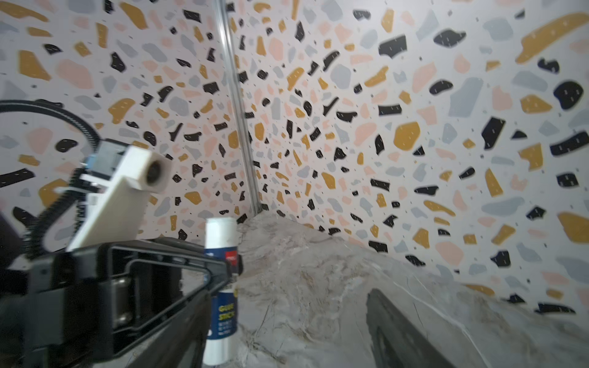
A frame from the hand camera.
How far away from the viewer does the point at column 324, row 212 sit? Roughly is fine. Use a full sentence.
By my estimate, the point at column 324, row 212 is 29in from the camera.

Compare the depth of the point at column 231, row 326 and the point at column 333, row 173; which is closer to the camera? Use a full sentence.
Measured from the camera, the closer of the point at column 231, row 326 and the point at column 333, row 173 is the point at column 231, row 326.

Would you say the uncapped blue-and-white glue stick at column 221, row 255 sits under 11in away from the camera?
Yes

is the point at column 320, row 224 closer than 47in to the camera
Yes

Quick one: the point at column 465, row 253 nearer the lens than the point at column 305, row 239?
Yes

